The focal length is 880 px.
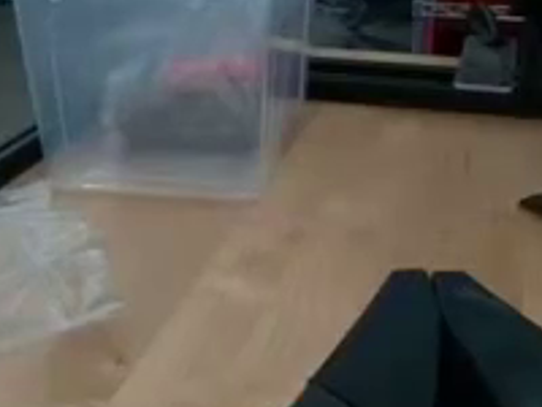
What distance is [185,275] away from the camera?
49.5 cm

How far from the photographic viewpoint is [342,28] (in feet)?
10.980

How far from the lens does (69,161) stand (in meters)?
0.593

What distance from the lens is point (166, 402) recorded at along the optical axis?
1.287 feet

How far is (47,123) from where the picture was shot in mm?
580

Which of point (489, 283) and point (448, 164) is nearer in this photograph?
point (489, 283)

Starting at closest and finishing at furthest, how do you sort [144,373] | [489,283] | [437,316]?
[437,316] < [144,373] < [489,283]

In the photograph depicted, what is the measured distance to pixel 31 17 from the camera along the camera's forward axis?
1.760 ft

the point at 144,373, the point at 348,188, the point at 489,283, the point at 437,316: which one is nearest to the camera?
the point at 437,316

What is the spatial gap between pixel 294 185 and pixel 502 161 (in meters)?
0.161

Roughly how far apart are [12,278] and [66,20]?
16.3 cm

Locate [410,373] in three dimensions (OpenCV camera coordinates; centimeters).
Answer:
(1.2, 1.5, 7.6)

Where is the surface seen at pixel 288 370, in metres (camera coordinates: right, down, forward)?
(0.009, 0.077, 0.413)

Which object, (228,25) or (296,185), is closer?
(228,25)

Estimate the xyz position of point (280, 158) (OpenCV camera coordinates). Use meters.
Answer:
(0.008, -0.033, 0.639)

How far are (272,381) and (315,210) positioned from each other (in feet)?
0.609

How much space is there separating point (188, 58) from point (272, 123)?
8.1 centimetres

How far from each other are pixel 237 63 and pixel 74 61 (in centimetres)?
10.1

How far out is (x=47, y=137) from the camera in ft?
1.920

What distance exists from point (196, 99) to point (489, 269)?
209mm

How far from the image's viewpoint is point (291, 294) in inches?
18.68

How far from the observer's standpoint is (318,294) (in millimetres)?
474
